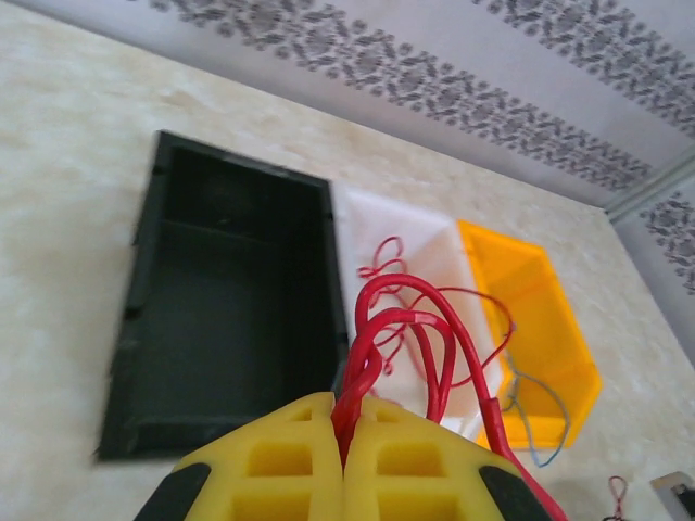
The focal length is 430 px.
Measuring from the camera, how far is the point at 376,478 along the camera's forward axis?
0.06m

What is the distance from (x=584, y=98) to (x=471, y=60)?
0.19m

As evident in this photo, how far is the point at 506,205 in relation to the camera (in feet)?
1.97

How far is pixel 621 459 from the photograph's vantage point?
438 millimetres

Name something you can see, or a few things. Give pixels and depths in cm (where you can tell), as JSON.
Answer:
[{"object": "black bin", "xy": [228, 315], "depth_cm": 30.1}, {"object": "red cable", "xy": [411, 326]}]

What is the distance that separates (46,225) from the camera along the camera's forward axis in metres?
0.27

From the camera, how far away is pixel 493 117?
0.56 m

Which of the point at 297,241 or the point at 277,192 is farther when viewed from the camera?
the point at 297,241

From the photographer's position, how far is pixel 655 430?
49.6 centimetres

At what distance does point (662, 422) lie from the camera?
1.680 feet

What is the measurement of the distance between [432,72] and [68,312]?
0.44 meters

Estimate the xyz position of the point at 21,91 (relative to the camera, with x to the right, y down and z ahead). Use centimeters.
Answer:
(-23.7, -12.8, 31.4)

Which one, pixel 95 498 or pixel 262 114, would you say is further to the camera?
pixel 262 114

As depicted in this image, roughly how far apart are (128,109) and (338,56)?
8.68 inches

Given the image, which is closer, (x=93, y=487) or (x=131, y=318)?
(x=131, y=318)

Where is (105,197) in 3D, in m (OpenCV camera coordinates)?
(-0.168, -0.048, 0.304)

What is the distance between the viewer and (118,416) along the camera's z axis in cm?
19.5

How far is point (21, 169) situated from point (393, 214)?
0.26m
